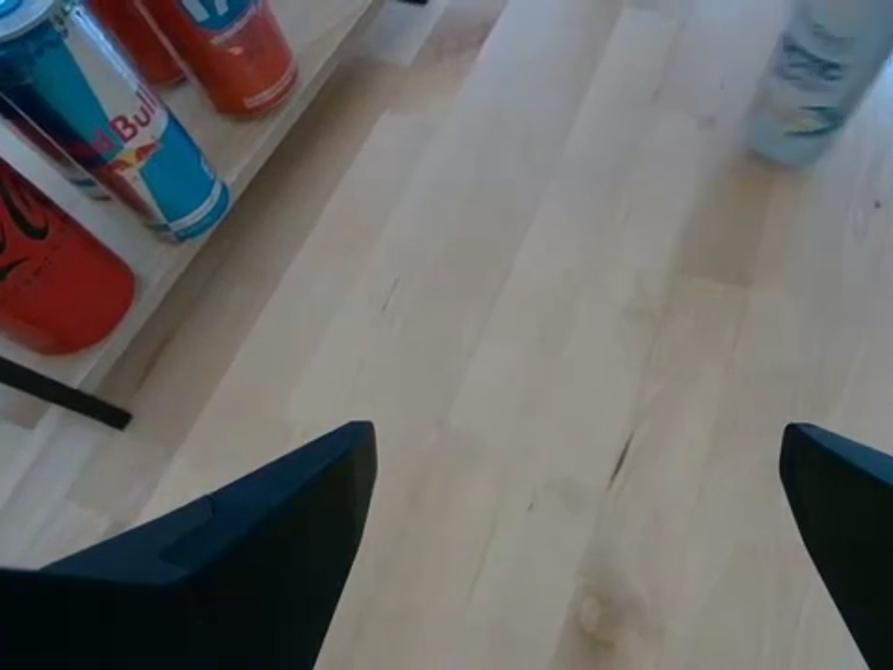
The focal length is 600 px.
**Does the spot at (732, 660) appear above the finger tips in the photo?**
no

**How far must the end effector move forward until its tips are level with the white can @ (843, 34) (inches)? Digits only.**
9.7

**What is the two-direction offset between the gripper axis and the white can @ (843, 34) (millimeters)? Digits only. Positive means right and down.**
[+155, -99]

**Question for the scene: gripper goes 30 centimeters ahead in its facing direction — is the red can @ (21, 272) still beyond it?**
no

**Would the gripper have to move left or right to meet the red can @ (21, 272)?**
left

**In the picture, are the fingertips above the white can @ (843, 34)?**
no

